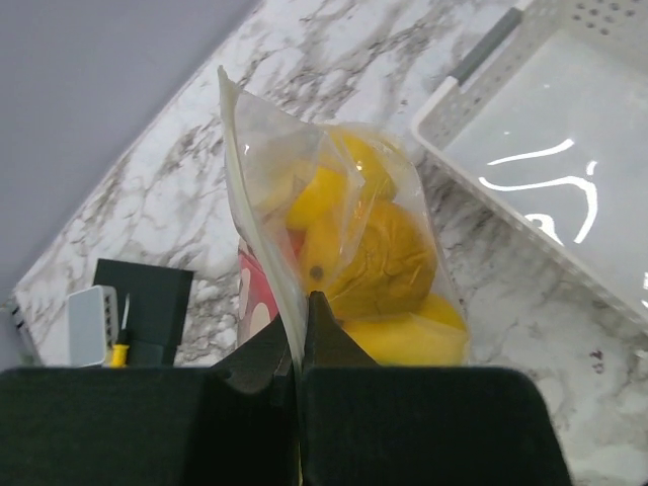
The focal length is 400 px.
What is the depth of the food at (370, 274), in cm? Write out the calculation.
Actual size ≈ 5.2 cm
Edge pixels: (357, 208), (378, 315)
Size in the image = √((378 − 357)² + (315 − 208)²) = 109 px
Distance from the camera = focal length × actual size ÷ size in the image = 400 × 5.2 ÷ 109 = 19.1 cm
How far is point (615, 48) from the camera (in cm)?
38.1
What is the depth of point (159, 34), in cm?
53.4
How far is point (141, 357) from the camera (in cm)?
51.2
